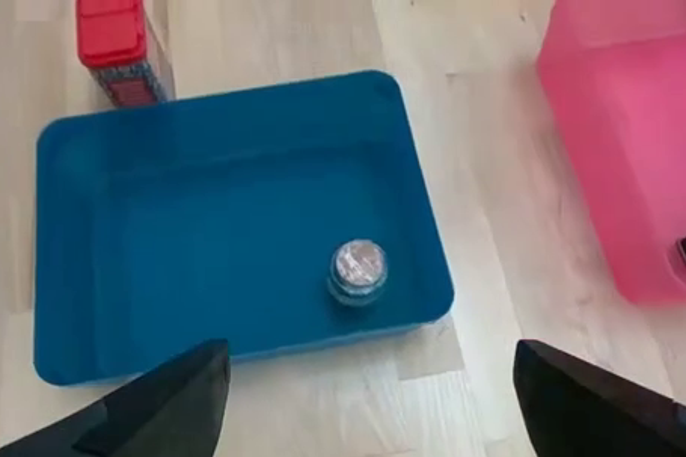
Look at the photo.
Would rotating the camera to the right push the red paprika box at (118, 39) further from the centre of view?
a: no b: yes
b
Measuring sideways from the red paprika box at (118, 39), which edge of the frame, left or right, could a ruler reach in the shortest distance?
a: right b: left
b
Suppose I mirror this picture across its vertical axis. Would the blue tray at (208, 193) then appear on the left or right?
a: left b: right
b
